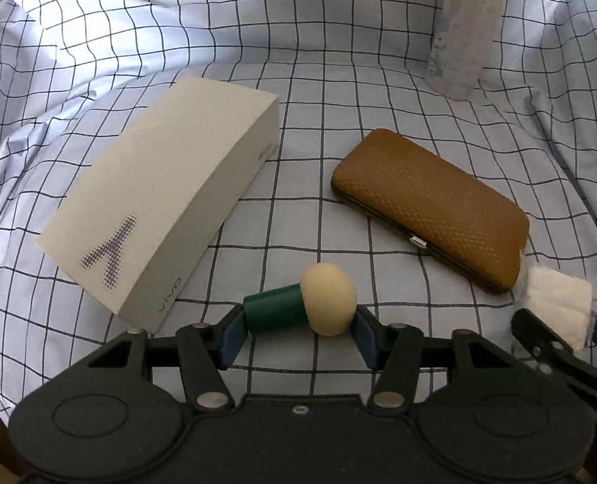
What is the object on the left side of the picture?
A pale vivo box
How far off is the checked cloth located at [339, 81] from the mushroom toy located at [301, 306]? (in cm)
25.7
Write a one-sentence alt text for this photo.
A black gripper closes around a green and cream object on a checked cloth, with a pale box and a brown case nearby.
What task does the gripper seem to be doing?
Grasping a small object
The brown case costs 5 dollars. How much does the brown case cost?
The brown case costs 5 dollars.
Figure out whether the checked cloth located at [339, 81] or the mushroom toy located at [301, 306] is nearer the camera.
mushroom toy
